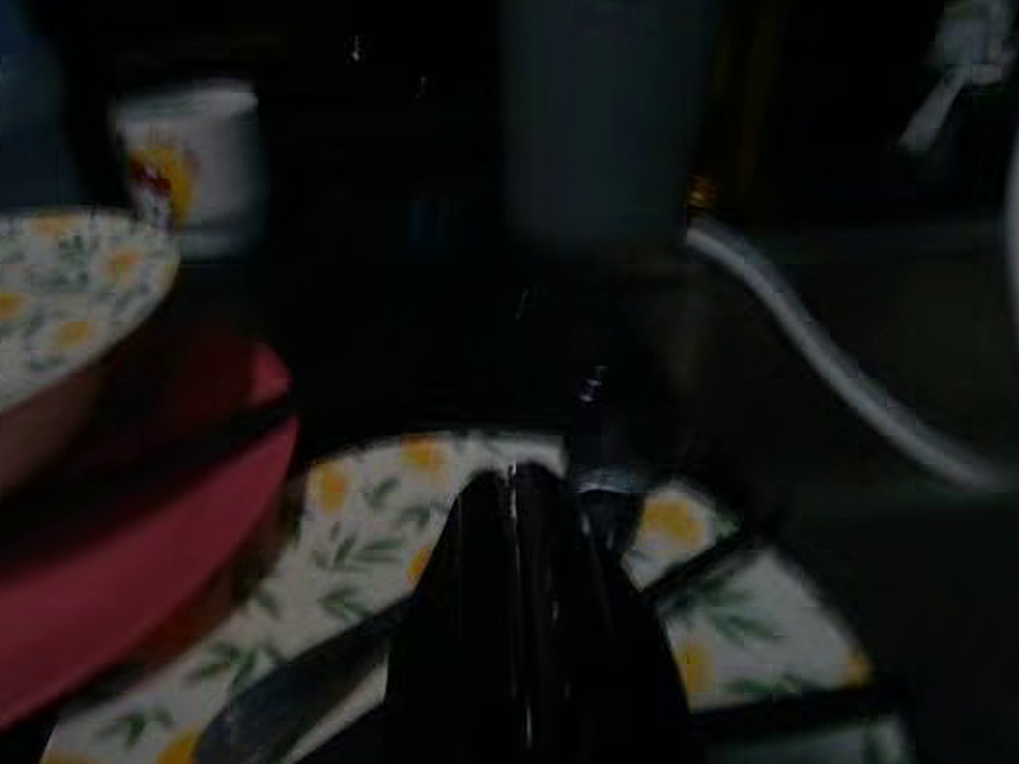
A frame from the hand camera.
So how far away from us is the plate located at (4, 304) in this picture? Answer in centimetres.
25.2 centimetres

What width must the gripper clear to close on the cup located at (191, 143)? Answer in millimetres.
76 millimetres

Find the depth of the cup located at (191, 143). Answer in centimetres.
38.7 centimetres

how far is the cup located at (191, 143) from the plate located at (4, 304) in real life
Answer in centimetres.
16.5 centimetres

